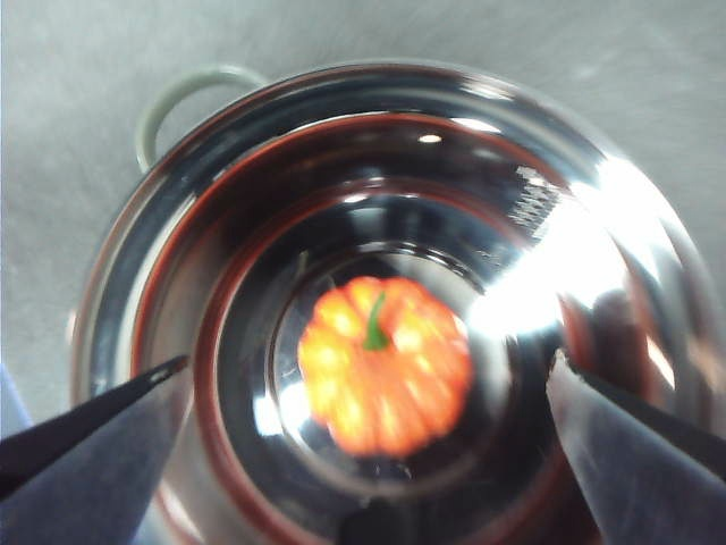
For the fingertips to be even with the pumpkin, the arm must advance 0.071 meters.
